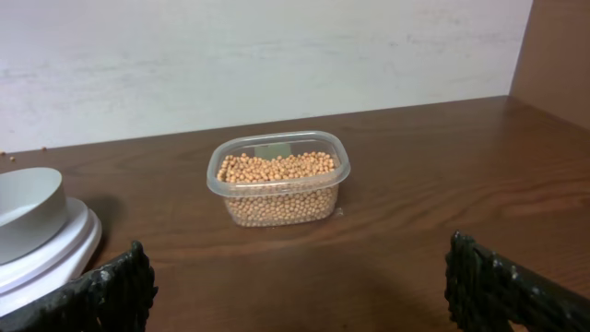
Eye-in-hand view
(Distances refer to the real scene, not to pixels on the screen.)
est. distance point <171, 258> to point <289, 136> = 20.4 cm
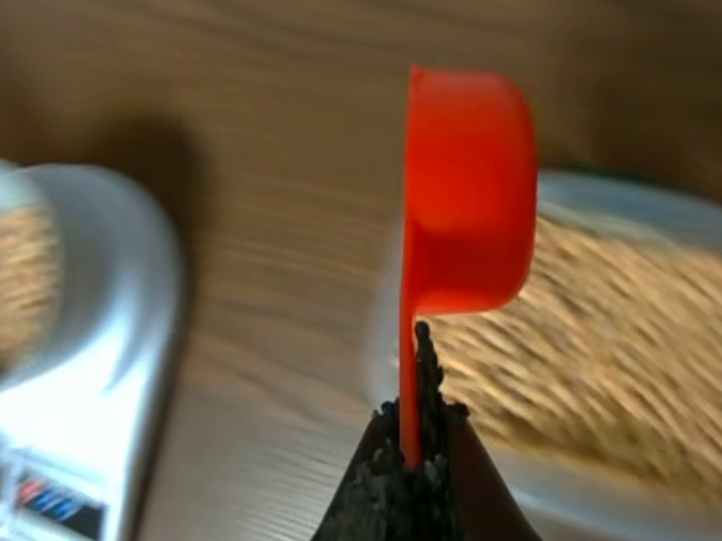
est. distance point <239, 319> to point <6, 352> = 12.0 cm
